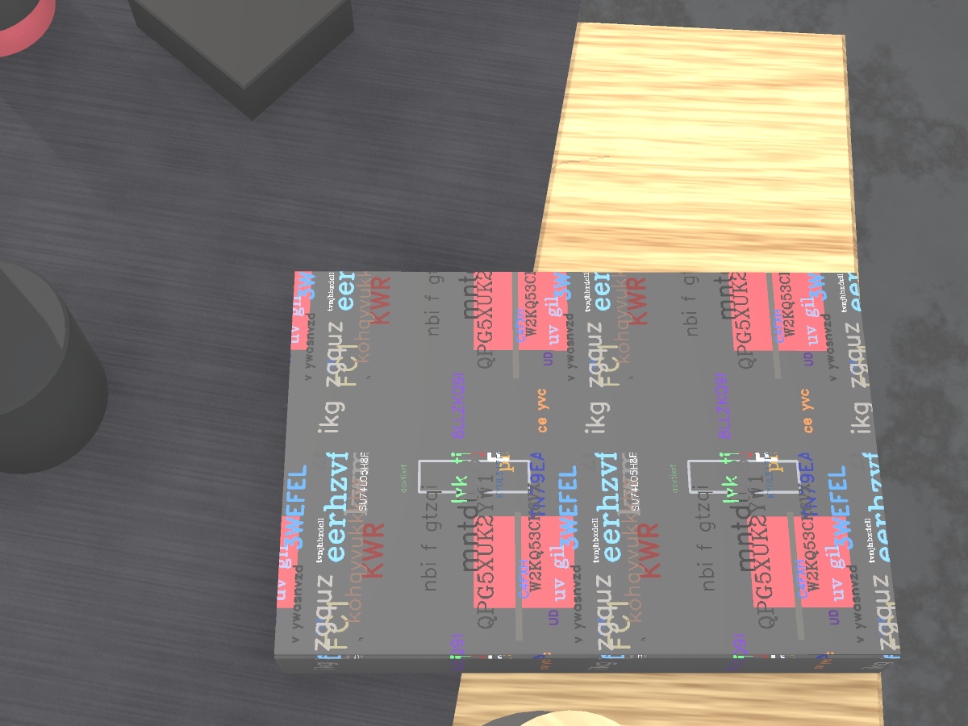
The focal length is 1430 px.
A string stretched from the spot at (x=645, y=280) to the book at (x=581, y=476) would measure 0.075 metres.
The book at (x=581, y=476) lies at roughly 0.463 metres from the camera.
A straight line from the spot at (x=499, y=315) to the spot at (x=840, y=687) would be 0.165 metres long.
